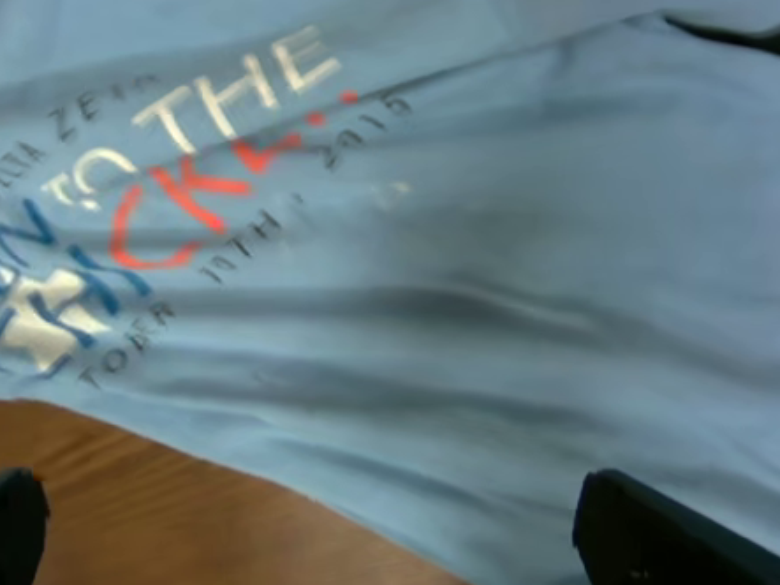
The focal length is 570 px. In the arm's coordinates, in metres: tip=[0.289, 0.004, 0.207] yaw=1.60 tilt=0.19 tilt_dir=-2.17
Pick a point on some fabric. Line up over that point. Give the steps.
Fabric: pixel (411, 235)
Spot straight below the gripper: (378, 228)
Gap right in the image ≈ 0.017 m
Gap up in the image ≈ -0.002 m
Image right, in the arm's axes = (cos(yaw), sin(yaw)) = (cos(1.60), sin(1.60)) = (-0.029, 1.000)
Image up, in the arm's axes = (-sin(yaw), cos(yaw)) = (-1.000, -0.029)
Move = gap right × image right + gap up × image up = 0.017 × (-0.029, 1.000) + (-0.002) × (-1.000, -0.029) = (0.002, 0.017) m
Goal = tip + move = (0.289, 0.004) + (0.002, 0.017) = (0.291, 0.021) m
Distance to move = √(0.002² + 0.017²) = 0.017 m
Lined up before the move (within 0.02 m)? 0.017 < 0.02, so yes
